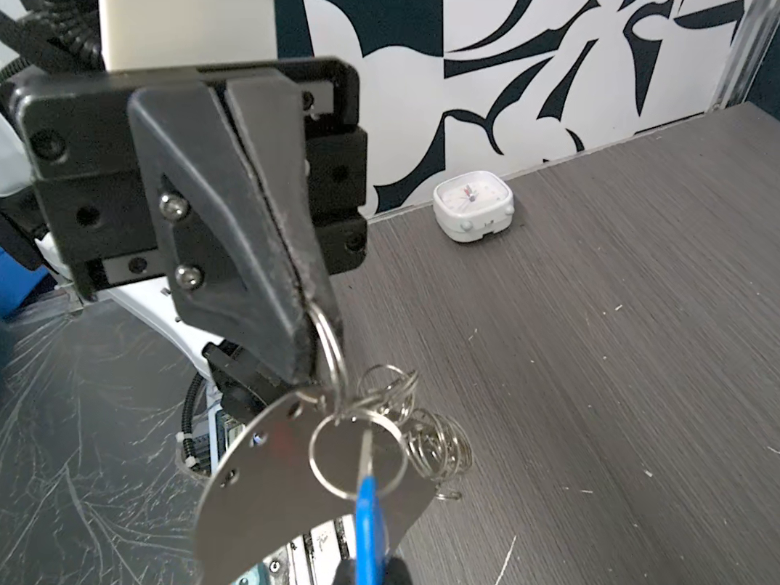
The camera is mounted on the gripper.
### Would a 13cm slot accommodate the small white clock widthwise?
Yes.

